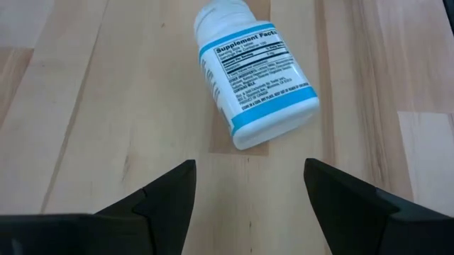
In the wrist camera image, what side-to-side and up-down translation aligns the tool tip with the white bottle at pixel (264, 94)?
(a) 0.01 m right, 0.03 m up (b) 0.01 m right, 0.03 m down
(a) 0.01 m right, 0.03 m up
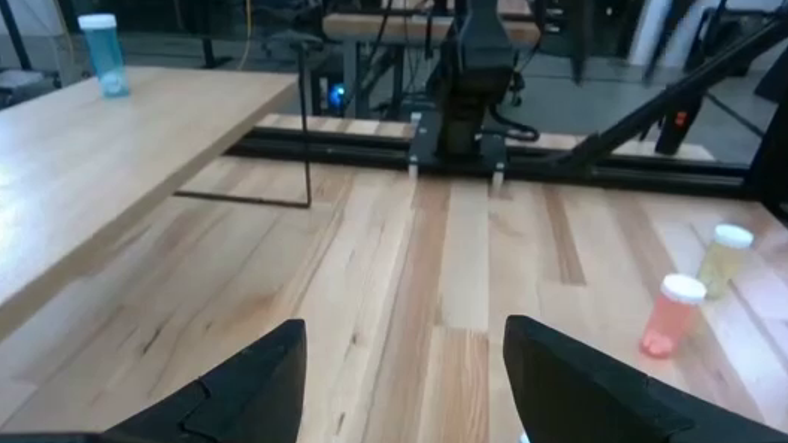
In the wrist camera image, what side-to-side and up-down translation aligns the tool tip with the small pale-blue-capped bottle?
(a) 0.22 m right, 0.10 m up (b) 0.22 m left, 0.10 m down (c) 0.22 m left, 0.10 m up (d) 0.22 m right, 0.10 m down
(c) 0.22 m left, 0.10 m up
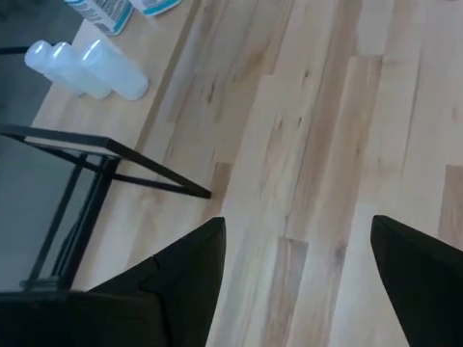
In the wrist camera image, what side-to-side and up-down translation aligns the tool tip with the smooth white plastic bottle at pixel (38, 56)?
(a) 0.26 m left, 0.06 m up (b) 0.26 m left, 0.06 m down (c) 0.26 m right, 0.06 m down (d) 0.26 m right, 0.06 m up
(a) 0.26 m left, 0.06 m up
